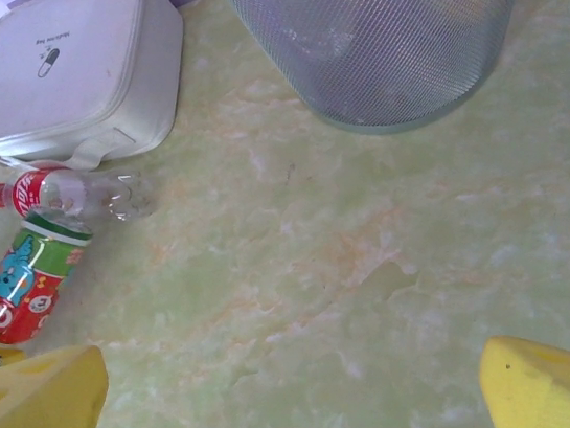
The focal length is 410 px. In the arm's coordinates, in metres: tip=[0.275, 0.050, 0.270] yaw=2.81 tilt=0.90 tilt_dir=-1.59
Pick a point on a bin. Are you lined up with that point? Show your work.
Bin: pixel (365, 34)
Spot straight below the gripper: (415, 371)
Gap right in the picture ≈ 0.012 m (measured in the arm's xy plane; from this camera angle, the point appears left of the landing spot)
Gap up in the picture ≈ 0.207 m
Picture right, in the arm's axes = (cos(yaw), sin(yaw)) = (cos(2.81), sin(2.81)) = (-0.946, 0.326)
Picture up, in the arm's axes = (-sin(yaw), cos(yaw)) = (-0.326, -0.946)
Move = gap right * picture right + gap up * picture up = 0.012 * (-0.946, 0.326) + 0.207 * (-0.326, -0.946) = (-0.079, -0.192) m
New position = tip + move = (0.275, 0.050) + (-0.079, -0.192) = (0.196, -0.142) m
Length of the move = sqrt((-0.079)^2 + (-0.192)^2) = 0.208 m
Lined up (within 0.02 m)? 0.208 >= 0.02, so no
